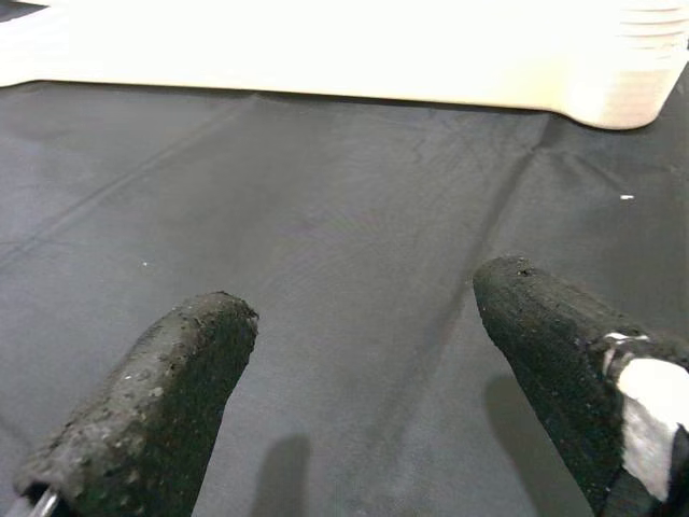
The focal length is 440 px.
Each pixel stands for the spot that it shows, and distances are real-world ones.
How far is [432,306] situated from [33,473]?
157 mm

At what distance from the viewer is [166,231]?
0.248 metres

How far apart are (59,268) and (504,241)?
232mm

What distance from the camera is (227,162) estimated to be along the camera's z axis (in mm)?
292

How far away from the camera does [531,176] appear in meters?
0.247

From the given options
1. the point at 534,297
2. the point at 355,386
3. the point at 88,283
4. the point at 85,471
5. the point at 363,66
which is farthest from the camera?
the point at 363,66

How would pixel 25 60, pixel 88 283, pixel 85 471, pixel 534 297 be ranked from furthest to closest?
pixel 25 60 → pixel 88 283 → pixel 534 297 → pixel 85 471

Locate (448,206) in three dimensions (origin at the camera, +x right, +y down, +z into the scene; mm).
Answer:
(54, -28, 235)

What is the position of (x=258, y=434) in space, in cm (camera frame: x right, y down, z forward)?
(-3.2, 6.4, 15.8)

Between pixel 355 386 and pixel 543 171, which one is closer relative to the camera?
pixel 355 386

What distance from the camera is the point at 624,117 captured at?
0.266 meters

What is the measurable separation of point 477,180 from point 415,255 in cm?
7.0

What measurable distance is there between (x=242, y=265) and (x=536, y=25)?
0.749 feet

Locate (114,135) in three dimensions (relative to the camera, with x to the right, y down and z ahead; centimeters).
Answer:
(-18.2, -9.6, 33.9)

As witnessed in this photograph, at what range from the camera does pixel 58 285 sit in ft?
0.739

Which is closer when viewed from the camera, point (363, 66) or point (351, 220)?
point (351, 220)

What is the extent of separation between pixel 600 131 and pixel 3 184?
0.400 meters

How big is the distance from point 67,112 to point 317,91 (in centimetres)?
22.6

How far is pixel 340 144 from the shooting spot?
291 mm

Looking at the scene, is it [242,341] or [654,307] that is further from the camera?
[654,307]

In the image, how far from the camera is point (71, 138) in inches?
13.47

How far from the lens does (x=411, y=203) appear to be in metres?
0.240

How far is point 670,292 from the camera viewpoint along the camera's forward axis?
0.182 m
